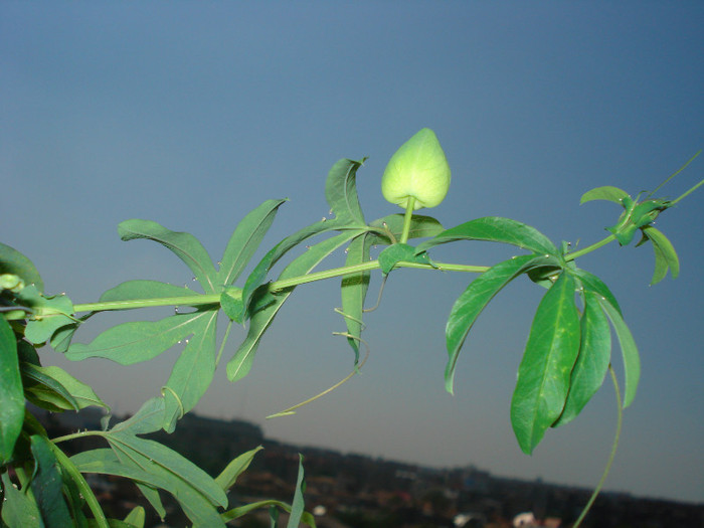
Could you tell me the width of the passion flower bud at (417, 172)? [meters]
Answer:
Probably around 0.024 m.
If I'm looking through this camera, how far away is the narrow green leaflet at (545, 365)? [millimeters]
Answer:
Estimated at 175 mm.
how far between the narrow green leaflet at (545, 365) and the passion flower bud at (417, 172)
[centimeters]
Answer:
Around 8.3 cm, point to point.
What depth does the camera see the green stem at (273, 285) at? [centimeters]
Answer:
The camera is 21.4 cm from the green stem at (273, 285).
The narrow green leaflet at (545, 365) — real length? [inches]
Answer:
Maybe 2.1 in.
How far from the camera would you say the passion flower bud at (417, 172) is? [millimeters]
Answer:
218 mm, roughly.
